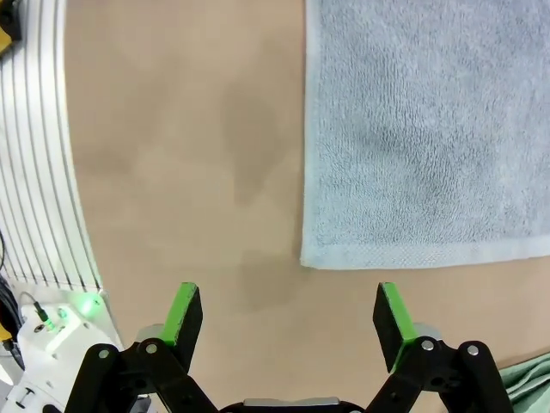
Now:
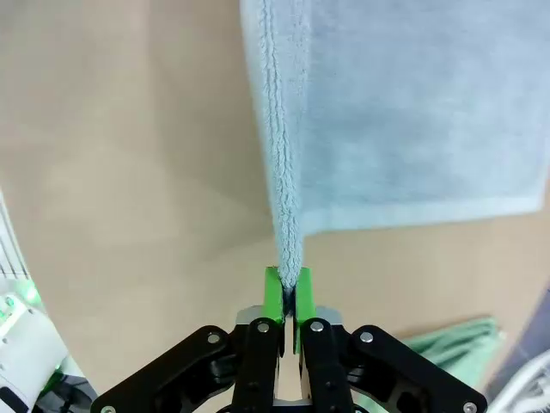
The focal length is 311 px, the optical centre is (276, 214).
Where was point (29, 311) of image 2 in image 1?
[84, 324]
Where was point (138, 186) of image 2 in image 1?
[276, 205]
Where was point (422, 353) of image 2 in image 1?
[514, 383]
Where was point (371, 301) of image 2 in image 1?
[486, 333]
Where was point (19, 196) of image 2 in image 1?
[104, 205]
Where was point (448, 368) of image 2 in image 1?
[533, 397]
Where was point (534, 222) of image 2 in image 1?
out of view
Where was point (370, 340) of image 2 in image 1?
on the gripper
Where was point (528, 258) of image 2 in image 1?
out of view
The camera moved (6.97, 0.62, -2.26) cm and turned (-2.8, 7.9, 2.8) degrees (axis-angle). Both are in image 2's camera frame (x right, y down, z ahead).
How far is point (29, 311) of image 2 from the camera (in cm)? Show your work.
In image 1: (84, 324)
Lens distortion: too large to triangulate
Depth: about 37.7 cm
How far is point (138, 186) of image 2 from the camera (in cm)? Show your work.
In image 1: (276, 205)
Lens distortion: too large to triangulate
Depth: about 19.9 cm
